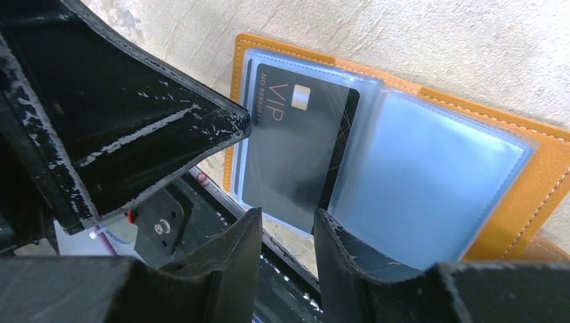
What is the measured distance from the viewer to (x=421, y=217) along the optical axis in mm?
119

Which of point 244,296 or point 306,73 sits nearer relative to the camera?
point 244,296

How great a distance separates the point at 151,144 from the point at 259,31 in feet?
0.28

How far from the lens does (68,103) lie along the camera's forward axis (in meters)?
0.09

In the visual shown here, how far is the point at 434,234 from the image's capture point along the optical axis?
117 mm

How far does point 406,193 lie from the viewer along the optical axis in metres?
0.12

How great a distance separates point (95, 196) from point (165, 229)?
0.16 metres

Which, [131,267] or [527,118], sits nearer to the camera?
[131,267]

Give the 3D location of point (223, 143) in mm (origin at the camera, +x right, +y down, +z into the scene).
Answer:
(-32, -10, 138)

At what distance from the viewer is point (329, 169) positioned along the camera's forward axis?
0.15 metres

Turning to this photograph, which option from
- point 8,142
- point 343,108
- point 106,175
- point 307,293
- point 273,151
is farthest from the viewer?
point 307,293

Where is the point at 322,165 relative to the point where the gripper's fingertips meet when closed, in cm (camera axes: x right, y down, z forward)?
(1.9, -2.6, 0.3)

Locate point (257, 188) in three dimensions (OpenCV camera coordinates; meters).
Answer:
(-0.020, 0.014, 0.179)

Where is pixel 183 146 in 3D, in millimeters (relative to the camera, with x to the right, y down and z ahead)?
(-46, -8, 125)

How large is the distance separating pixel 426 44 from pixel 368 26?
0.086 ft

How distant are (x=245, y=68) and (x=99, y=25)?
80 mm

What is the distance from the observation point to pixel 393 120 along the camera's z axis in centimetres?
12.1

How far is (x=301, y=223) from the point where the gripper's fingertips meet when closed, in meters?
0.03

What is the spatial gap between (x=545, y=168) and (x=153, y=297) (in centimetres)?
13.2

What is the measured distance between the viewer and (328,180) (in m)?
0.15

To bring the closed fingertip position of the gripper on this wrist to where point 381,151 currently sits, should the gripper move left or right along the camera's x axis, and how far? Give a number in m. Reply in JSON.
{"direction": "right", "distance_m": 0.042}

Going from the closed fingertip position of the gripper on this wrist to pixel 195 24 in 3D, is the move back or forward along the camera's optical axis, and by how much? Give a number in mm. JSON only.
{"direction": "forward", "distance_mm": 29}

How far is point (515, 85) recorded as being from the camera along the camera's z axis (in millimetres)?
109

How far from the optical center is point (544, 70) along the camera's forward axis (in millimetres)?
103

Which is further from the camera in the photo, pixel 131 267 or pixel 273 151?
pixel 273 151

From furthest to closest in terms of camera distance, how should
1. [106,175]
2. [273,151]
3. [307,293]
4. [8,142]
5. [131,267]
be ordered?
[307,293] → [273,151] → [106,175] → [8,142] → [131,267]

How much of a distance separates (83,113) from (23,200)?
3.0 centimetres
